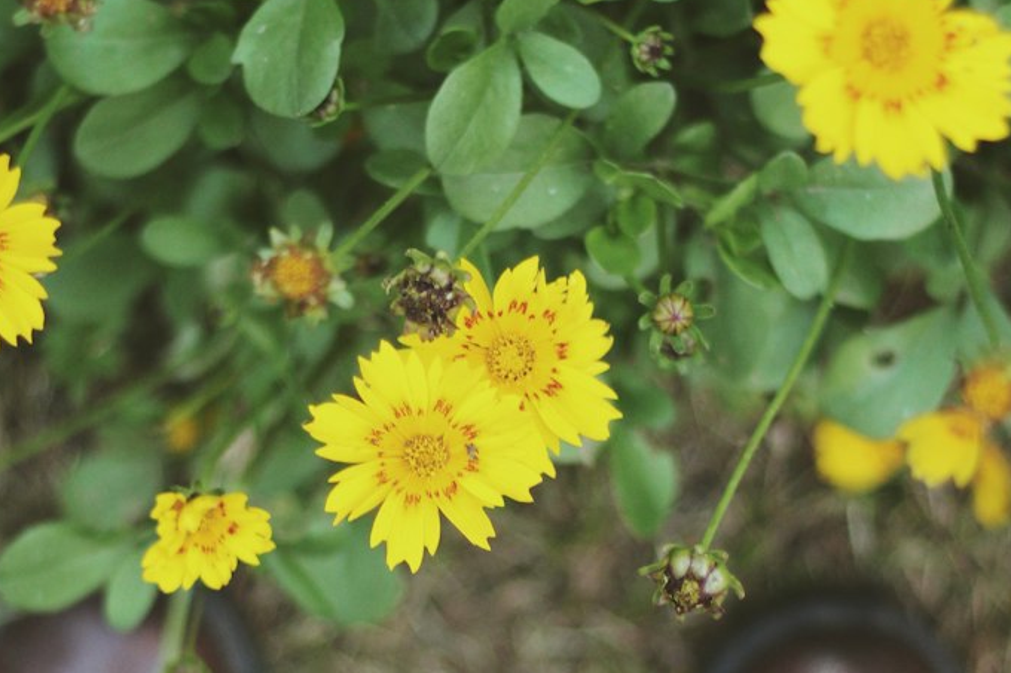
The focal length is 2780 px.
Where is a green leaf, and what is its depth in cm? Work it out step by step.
Position in the image: (121, 45)
Endpoints: (52, 63), (191, 30)
Span in the image = √((191 - 52)² + (63 - 30)²) = 143 px
True span ≈ 2.9 cm
Depth = focal length × true span / span in the image = 2780 × 2.9 / 143 = 56.4 cm
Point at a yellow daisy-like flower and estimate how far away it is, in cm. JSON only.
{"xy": [889, 43], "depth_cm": 48.6}
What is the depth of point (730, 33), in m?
0.586
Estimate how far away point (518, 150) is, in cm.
55.9
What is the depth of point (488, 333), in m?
0.513
